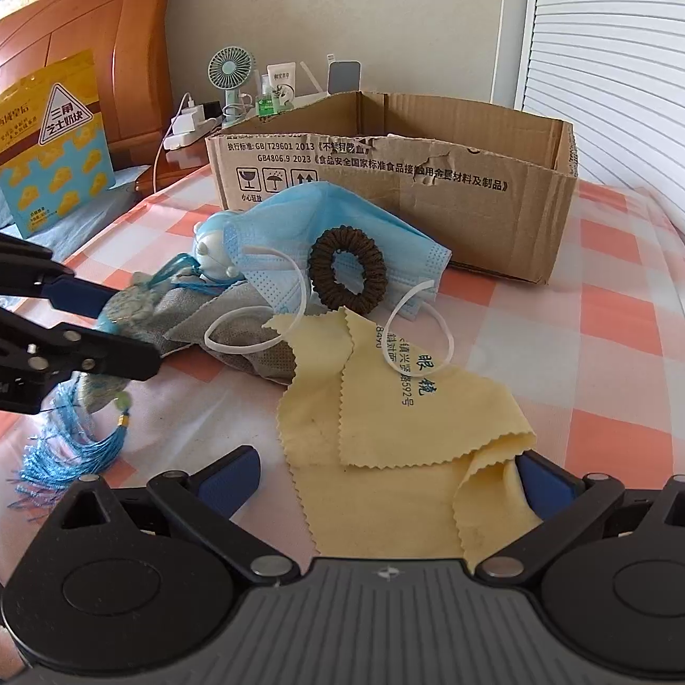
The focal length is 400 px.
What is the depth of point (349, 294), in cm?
20.5
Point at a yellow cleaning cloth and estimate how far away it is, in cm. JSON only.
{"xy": [402, 467], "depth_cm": 15.1}
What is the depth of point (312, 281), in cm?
20.4
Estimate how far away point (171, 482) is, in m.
0.08
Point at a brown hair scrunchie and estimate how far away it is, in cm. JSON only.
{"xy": [344, 238], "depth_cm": 19.6}
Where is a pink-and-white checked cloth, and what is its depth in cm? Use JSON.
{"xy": [613, 358], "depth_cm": 19.2}
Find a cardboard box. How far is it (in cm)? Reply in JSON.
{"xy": [481, 177], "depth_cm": 19.4}
